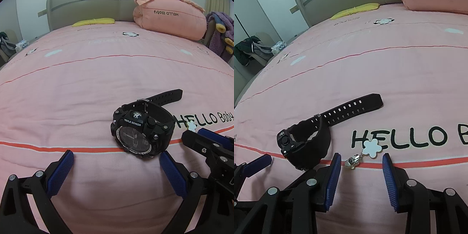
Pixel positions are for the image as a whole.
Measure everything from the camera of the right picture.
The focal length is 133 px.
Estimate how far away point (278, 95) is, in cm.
30.2
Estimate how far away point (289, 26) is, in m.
1.311
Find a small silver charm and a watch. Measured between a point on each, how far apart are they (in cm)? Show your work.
Small silver charm: pixel (352, 161), depth ≈ 13.2 cm
Watch: pixel (309, 144), depth ≈ 12.2 cm
Offset across the image ≈ 4.5 cm
Depth offset = 13.2 - 12.2 = 1.0 cm
Distance = √(offset across the image² + depth offset²) = √(4.5² + 1.0²) = 4.6 cm
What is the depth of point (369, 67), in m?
0.224
